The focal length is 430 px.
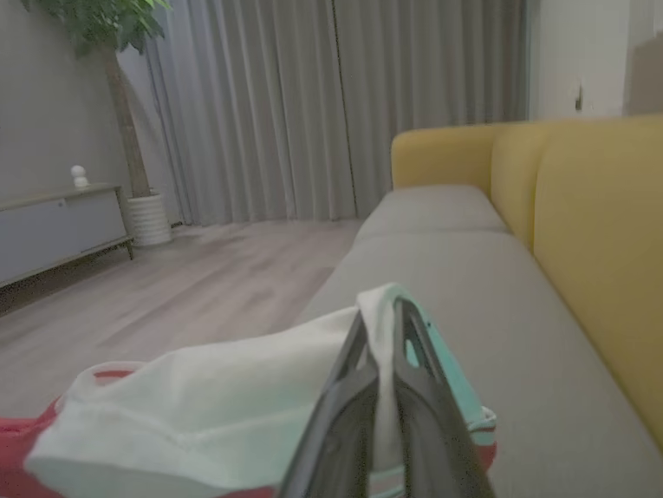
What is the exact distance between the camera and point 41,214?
2.343 metres

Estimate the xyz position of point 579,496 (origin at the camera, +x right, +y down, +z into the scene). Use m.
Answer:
(0.237, 0.238, 0.365)

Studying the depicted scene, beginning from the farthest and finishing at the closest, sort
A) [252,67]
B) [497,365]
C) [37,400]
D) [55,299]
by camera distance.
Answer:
[252,67]
[55,299]
[37,400]
[497,365]

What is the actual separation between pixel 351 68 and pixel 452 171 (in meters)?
1.411

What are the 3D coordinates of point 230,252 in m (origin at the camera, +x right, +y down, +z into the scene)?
(-0.660, 0.025, 2.913)

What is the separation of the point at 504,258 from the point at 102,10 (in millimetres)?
3012

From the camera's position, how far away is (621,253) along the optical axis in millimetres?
608

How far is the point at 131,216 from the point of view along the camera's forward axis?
10.209 ft

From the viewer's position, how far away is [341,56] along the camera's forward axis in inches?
134.00

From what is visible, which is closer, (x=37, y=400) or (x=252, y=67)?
(x=37, y=400)

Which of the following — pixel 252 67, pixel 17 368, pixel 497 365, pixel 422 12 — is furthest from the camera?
pixel 252 67

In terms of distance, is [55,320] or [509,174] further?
[55,320]

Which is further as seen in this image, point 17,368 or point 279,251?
point 279,251

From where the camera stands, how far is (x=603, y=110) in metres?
1.530

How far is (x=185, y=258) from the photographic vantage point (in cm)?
289.6

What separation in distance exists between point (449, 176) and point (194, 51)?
7.942ft

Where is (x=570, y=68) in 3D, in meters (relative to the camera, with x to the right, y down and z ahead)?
(1.129, -0.856, 1.946)

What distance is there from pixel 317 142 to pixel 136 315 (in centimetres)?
214.8

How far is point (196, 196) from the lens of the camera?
3.986 m

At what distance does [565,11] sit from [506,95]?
116.7 centimetres

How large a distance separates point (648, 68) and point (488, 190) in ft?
4.179

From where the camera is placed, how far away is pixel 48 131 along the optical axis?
282.9 centimetres

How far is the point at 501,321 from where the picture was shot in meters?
0.692
